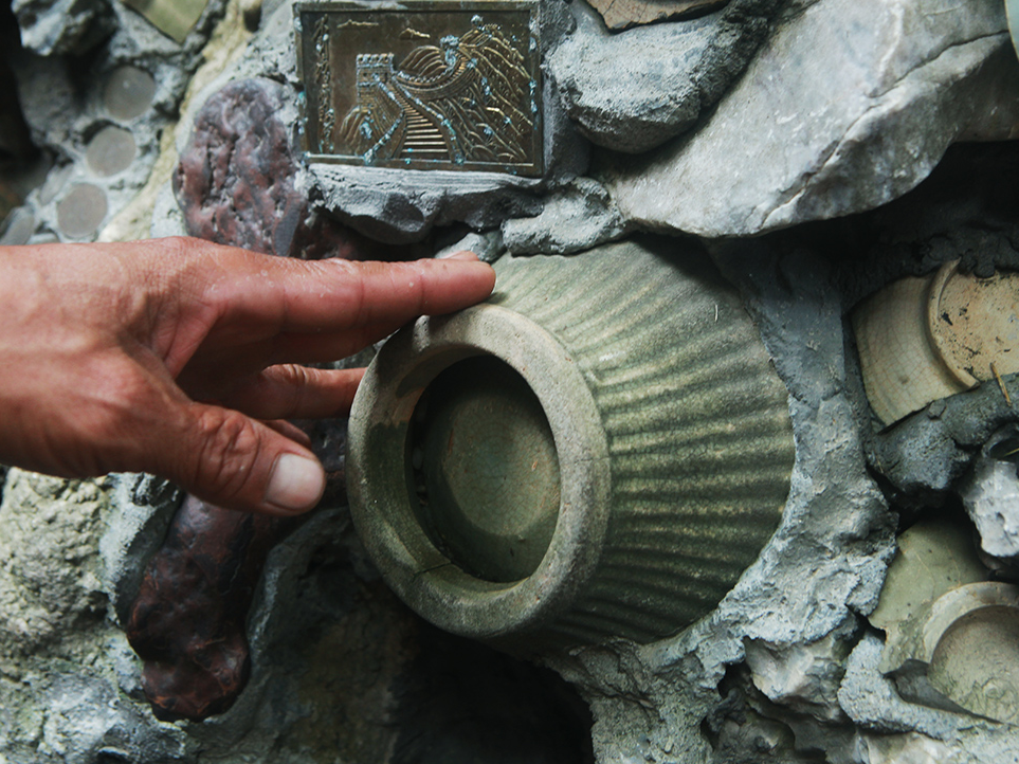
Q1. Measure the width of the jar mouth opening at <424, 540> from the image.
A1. I'd estimate 8.9 centimeters.

